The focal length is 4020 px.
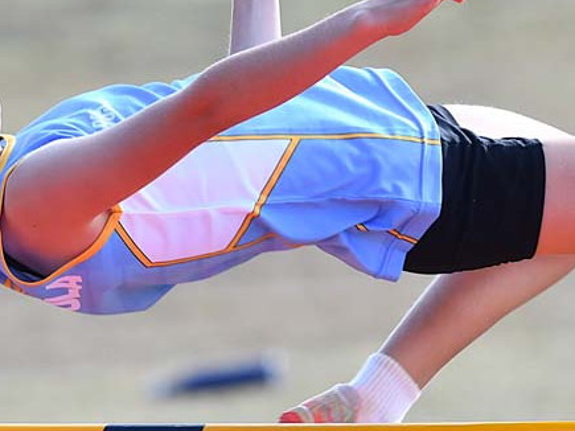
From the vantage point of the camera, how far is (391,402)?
9037 mm

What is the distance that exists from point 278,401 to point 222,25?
627 inches

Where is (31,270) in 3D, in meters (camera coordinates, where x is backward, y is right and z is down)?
(-7.84, -0.50, 0.11)

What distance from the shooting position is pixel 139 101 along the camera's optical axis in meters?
8.40

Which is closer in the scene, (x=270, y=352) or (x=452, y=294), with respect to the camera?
(x=452, y=294)

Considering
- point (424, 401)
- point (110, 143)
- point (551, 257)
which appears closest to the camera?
point (110, 143)

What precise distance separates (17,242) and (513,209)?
100cm

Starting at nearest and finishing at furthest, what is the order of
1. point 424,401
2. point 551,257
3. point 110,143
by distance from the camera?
point 110,143 → point 551,257 → point 424,401

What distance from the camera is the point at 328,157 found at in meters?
7.92

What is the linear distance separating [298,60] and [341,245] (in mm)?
1182

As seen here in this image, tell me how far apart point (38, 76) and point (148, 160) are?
32931mm

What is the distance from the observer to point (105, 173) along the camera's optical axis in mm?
7254

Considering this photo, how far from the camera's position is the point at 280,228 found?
26.0ft

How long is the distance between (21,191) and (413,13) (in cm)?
102

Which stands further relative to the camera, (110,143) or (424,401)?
(424,401)

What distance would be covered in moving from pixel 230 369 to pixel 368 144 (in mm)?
19071

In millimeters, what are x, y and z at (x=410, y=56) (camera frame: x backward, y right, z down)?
(-39819, 1219, -1579)

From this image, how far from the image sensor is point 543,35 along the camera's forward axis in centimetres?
4138

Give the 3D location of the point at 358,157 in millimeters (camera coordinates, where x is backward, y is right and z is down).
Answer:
(-7922, 141, -113)

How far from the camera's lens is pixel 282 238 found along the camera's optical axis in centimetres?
805

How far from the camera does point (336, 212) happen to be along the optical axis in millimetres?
7973

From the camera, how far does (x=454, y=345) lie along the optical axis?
362 inches

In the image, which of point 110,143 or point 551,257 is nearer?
point 110,143
